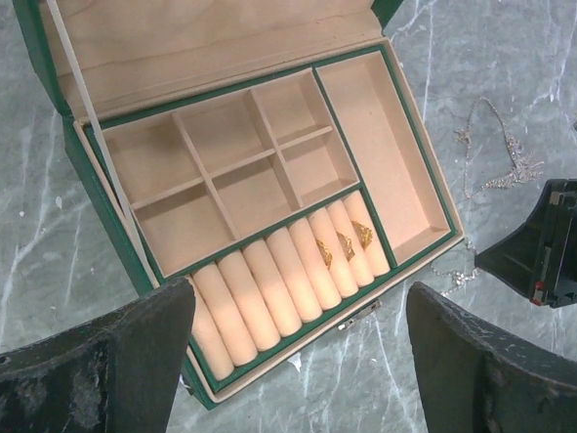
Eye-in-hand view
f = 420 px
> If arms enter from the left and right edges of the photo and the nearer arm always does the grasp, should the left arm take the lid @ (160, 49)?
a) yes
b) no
a)
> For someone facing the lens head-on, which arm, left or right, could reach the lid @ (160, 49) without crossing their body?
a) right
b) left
a)
